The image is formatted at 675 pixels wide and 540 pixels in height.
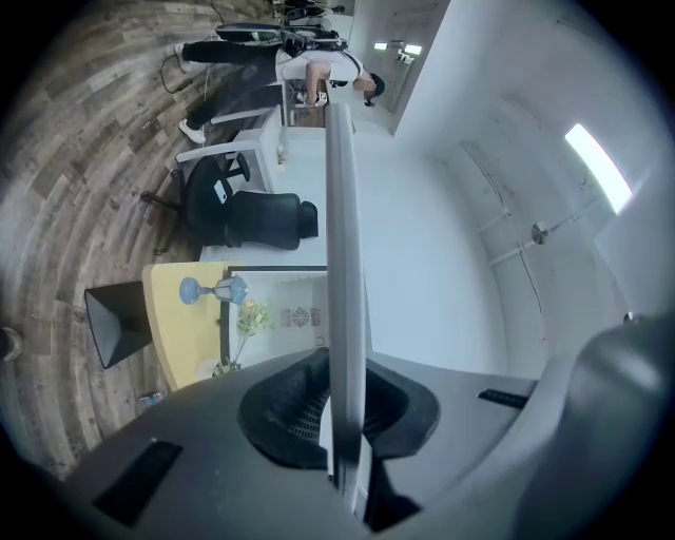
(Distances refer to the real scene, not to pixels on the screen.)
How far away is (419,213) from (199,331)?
5.891ft

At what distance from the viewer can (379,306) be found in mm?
1067

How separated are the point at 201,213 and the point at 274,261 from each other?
0.604 m

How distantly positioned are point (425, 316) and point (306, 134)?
2464mm

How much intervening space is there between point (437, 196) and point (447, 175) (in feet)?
2.264

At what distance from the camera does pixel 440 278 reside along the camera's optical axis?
1216 mm

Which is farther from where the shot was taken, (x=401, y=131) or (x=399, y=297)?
(x=401, y=131)

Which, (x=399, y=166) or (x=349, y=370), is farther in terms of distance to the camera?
(x=399, y=166)

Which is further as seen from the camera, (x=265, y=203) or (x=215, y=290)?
(x=265, y=203)

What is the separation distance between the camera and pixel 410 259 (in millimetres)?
1234

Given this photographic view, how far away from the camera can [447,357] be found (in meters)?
0.998

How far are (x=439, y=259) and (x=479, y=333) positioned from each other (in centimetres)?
77.9

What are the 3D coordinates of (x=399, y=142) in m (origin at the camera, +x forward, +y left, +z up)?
(1.734, -0.845, 1.723)

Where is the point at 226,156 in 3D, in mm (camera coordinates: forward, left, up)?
(1472, 1351, 1393)

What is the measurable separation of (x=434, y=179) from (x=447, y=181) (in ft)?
0.872

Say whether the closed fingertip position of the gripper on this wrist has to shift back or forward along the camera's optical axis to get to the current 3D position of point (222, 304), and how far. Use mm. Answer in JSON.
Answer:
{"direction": "forward", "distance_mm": 398}

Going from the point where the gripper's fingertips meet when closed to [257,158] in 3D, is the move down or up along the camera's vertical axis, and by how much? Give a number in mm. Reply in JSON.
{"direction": "up", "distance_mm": 859}

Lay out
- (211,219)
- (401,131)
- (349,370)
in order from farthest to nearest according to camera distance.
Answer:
(401,131)
(211,219)
(349,370)

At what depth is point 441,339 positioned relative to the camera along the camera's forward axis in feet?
3.418

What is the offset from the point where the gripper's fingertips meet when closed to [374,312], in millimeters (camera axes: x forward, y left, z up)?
(938, -253, -238)

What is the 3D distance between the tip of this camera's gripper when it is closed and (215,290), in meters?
0.385

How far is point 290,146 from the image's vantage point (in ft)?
5.453

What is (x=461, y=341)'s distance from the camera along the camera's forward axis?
1051 millimetres

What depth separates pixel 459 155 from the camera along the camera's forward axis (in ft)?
5.287

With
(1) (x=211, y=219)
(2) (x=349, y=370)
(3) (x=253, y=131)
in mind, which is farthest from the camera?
(3) (x=253, y=131)

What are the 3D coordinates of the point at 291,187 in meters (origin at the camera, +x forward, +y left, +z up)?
(1.472, 0.454, 0.839)

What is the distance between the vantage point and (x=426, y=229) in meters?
1.381
